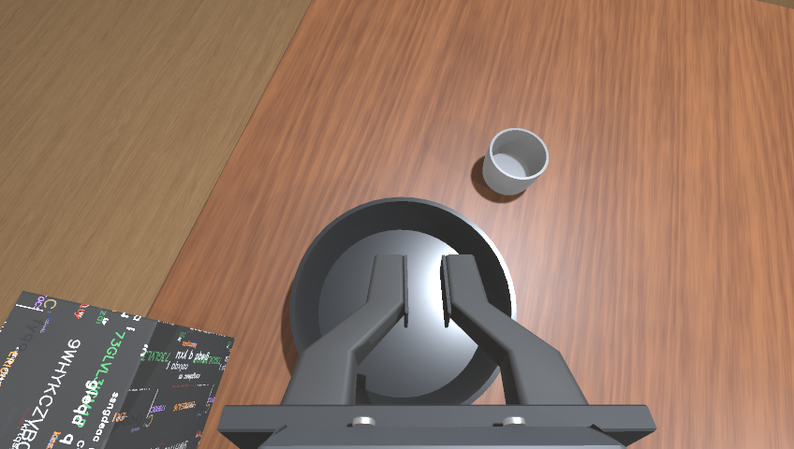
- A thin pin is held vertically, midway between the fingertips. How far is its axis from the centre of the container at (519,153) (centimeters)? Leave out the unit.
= 13.7
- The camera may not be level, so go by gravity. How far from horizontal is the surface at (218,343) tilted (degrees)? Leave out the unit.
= 90
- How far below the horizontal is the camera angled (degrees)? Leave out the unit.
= 69
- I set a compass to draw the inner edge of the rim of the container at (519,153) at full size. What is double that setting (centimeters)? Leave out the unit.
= 3.9
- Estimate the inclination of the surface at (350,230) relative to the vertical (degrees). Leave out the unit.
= 18
